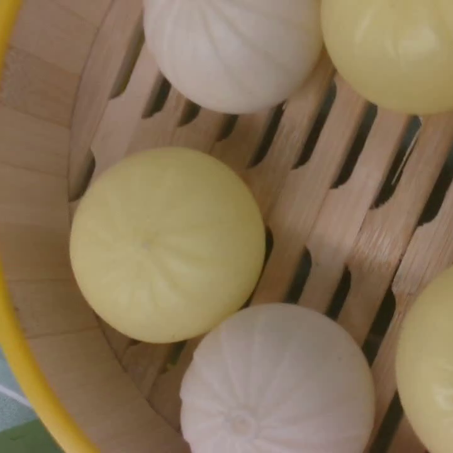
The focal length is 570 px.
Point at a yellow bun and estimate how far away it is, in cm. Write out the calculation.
Pixel: (167, 228)
Edge pixels: (86, 299), (247, 188)
Apparent span = √((247 - 86)² + (299 - 188)²) = 196 px
Actual span ≈ 5.5 cm
Distance from the camera = focal length · actual span / apparent span = 570 · 5.5 / 196 = 16.0 cm
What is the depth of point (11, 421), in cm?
24.1
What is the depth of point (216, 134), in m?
0.188
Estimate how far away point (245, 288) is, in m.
0.164
